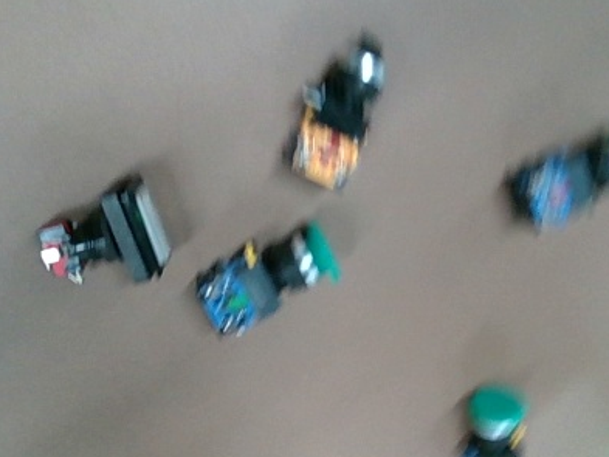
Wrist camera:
I'd like the distance from the camera to pixel 566,14. Use inches. No need to be exact. Spell it out. Fourteen inches.
Distance of pixel 245,36 from the lens, in inches? No need to be exact. Spell it out. Thirteen inches.
Any idea how far pixel 443,39 is from pixel 566,14, in inches? No need to be exact. Spell it out. Three inches.
